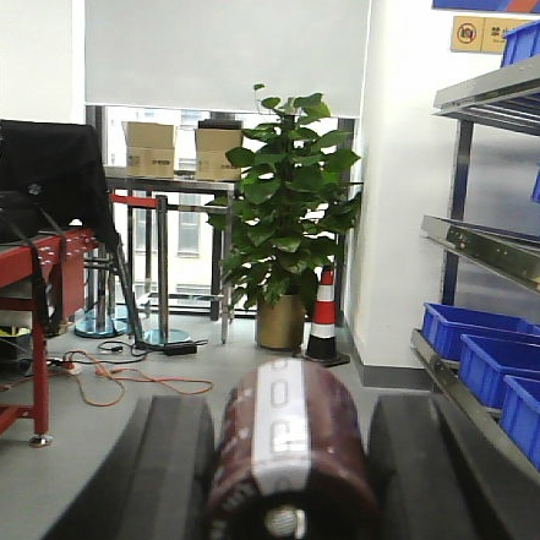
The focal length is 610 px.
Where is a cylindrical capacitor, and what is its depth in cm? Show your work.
Position in the image: (293, 507)
Edge pixels: (214, 473), (365, 473)
Size in pixels = 365 - 214 = 151 px
Actual size ≈ 2.3 cm
Depth = focal length · actual size / size in pixels = 610 · 2.3 / 151 = 9.3 cm
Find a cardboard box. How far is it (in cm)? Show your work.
Position in the image: (148, 140)
Edge pixels: (147, 177), (150, 122)
Size in pixels = √((150 - 147)² + (177 - 122)²) = 55 px
Actual size ≈ 27.4 cm
Depth = focal length · actual size / size in pixels = 610 · 27.4 / 55 = 303.9 cm
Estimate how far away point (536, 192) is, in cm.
238.3
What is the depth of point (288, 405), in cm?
10.1
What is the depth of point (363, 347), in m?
2.84
